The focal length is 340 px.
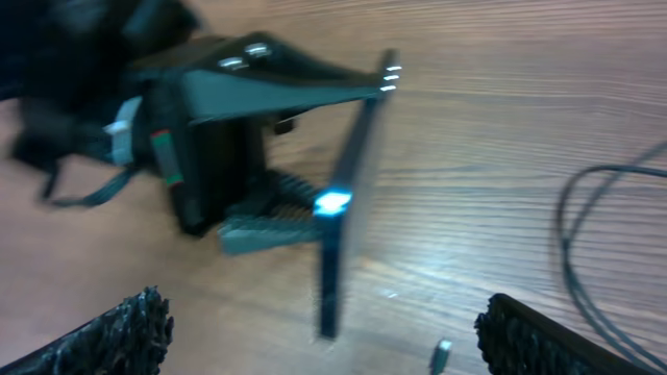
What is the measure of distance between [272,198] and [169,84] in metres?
0.095

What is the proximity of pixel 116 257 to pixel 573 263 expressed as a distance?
0.507 m

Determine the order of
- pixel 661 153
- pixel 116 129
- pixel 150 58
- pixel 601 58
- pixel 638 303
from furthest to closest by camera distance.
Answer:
pixel 601 58, pixel 661 153, pixel 638 303, pixel 116 129, pixel 150 58

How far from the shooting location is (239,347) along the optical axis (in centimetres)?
34.9

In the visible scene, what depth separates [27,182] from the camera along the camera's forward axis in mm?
494

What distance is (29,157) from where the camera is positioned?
193mm

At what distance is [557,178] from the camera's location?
0.348 m

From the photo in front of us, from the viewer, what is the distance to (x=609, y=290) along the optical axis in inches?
11.93

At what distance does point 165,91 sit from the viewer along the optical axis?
136 mm

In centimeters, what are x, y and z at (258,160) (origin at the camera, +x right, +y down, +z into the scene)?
(-4.5, -1.6, 21.4)

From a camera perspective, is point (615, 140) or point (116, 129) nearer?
point (116, 129)

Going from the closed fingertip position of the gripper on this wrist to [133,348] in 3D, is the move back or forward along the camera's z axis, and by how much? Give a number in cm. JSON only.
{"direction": "back", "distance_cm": 1.7}

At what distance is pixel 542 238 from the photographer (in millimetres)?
330

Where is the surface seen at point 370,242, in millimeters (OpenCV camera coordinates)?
(43, 60, 362)

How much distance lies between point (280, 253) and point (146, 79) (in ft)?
0.880

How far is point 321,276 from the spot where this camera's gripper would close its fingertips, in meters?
0.011

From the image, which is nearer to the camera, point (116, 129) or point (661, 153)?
point (116, 129)

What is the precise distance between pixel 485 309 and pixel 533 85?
0.262 metres

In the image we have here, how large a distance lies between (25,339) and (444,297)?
19.19 inches

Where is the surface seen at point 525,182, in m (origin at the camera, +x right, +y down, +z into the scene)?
(0.205, -0.004, 0.353)

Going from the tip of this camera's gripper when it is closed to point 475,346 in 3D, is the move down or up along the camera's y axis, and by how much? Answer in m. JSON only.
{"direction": "down", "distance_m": 0.112}

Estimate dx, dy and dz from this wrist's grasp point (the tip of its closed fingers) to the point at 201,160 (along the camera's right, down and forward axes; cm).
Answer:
(-6.1, -4.7, 6.5)

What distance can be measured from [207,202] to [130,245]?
0.310 meters

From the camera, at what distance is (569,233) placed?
0.326 m

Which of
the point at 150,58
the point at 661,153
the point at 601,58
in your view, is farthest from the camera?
the point at 601,58

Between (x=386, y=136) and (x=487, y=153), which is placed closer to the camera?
(x=487, y=153)

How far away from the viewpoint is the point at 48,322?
40.4 centimetres
